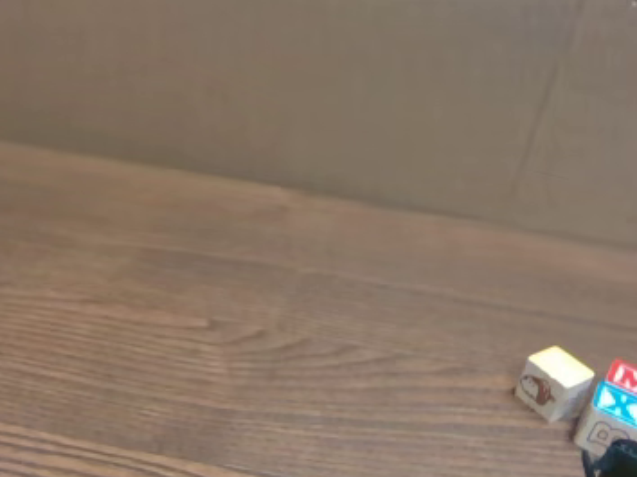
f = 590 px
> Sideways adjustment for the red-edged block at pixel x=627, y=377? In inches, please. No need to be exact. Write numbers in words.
Eight inches right.
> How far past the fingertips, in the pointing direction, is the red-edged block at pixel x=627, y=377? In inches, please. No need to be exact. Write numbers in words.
Nine inches.
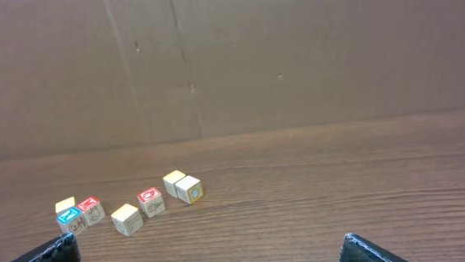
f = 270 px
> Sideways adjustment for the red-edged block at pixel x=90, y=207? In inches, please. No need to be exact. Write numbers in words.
Seven inches left.
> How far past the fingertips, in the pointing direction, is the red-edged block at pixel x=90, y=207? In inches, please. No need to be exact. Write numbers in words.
Eleven inches.
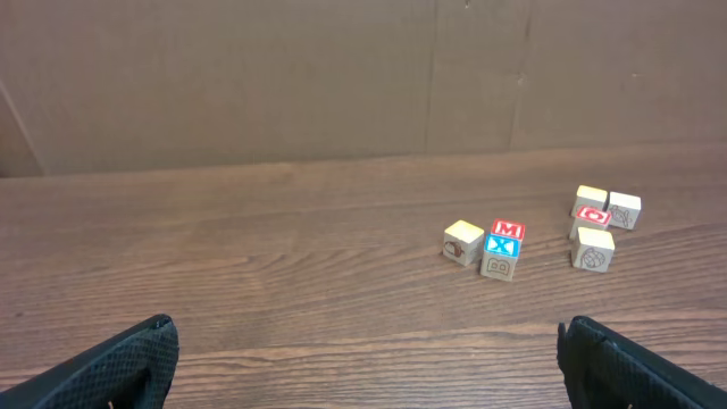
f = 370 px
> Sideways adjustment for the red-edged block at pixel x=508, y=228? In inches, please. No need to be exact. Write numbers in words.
Six inches right.
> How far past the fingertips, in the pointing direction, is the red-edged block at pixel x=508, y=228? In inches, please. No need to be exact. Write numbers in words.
Ten inches.
